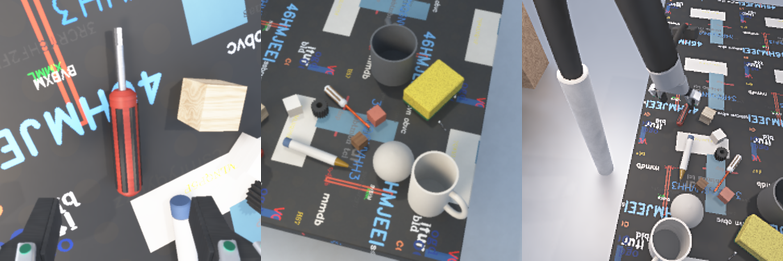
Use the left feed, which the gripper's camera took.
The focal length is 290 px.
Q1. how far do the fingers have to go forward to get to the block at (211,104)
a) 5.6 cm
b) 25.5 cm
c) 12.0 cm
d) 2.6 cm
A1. a

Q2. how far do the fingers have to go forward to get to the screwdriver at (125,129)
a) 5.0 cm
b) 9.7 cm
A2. a

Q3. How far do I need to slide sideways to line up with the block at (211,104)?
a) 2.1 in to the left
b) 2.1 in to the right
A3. b

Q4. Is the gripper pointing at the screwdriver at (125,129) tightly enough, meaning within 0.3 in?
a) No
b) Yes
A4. a

